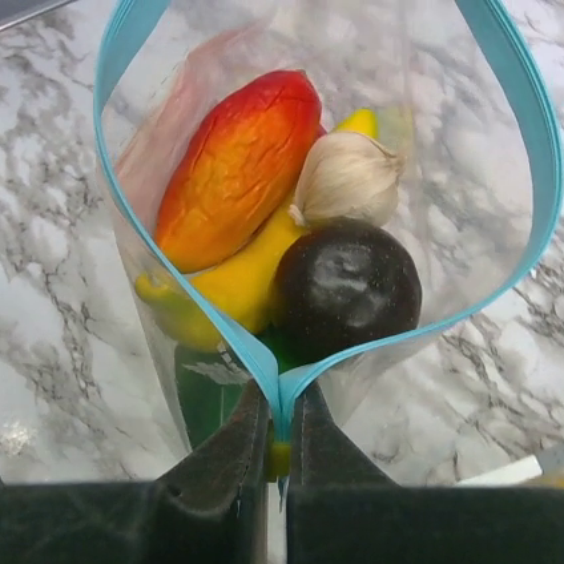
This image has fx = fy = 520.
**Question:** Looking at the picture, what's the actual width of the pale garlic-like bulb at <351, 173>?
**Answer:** 0.044 meters.

